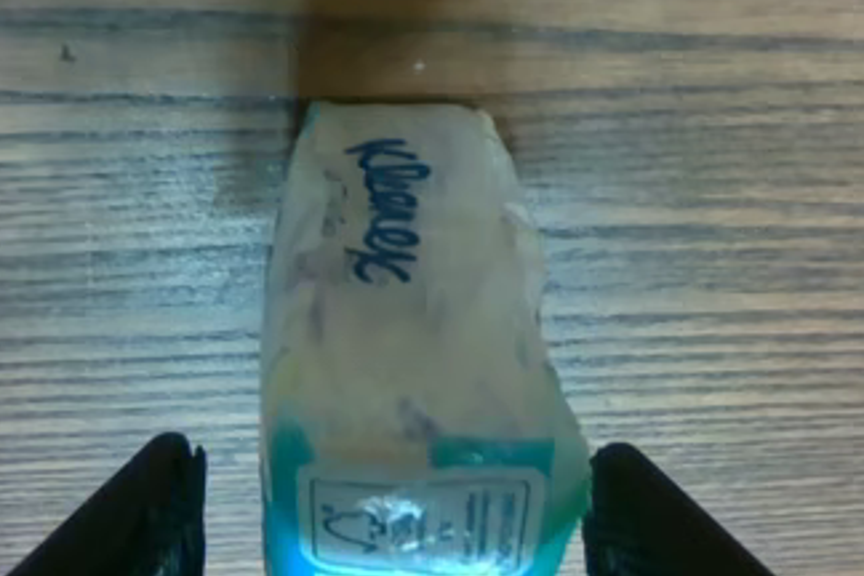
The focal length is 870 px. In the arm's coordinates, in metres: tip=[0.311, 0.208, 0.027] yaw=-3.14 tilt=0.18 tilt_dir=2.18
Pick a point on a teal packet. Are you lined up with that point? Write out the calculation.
Teal packet: pixel (422, 449)
Spot straight below the gripper: (395, 286)
Gap right in the image ≈ -0.001 m
Gap up in the image ≈ 0.021 m (as if seen from straight overhead; perspective puts the point's pixel below the landing spot)
Image right, in the arm's axes = (cos(yaw), sin(yaw)) = (cos(-3.14), sin(-3.14)) = (-1.000, -0.002)
Image up, in the arm's axes = (-sin(yaw), cos(yaw)) = (0.002, -1.000)
Move = gap right × image right + gap up × image up = -0.001 × (-1.000, -0.002) + 0.021 × (0.002, -1.000) = (0.001, -0.021) m
New position = tip + move = (0.311, 0.208) + (0.001, -0.021) = (0.312, 0.187) m
Distance to move = √(0.001² + (-0.021)²) = 0.021 m
Lined up (within 0.02 m)? 0.021 ≥ 0.02, so no
